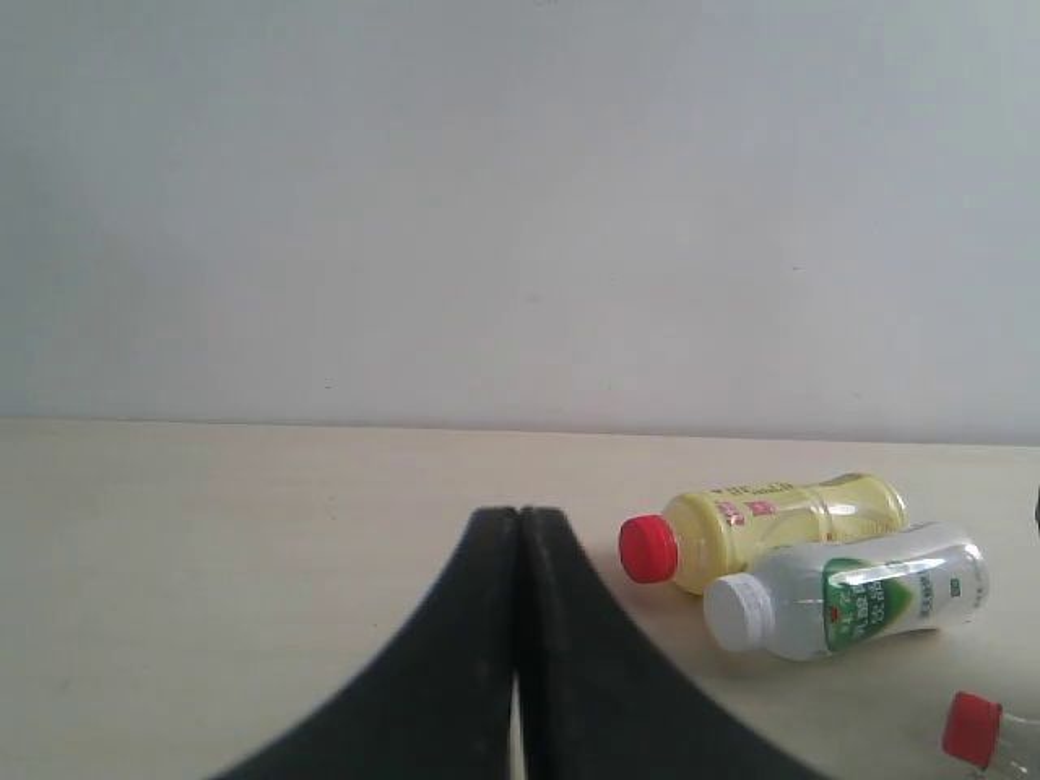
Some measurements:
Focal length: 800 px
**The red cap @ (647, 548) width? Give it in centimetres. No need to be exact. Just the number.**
4

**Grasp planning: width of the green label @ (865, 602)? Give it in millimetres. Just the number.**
41

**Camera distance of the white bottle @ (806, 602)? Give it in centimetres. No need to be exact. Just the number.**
44

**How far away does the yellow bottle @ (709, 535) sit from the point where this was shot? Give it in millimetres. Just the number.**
488

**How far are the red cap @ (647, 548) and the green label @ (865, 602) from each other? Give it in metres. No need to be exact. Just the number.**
0.12

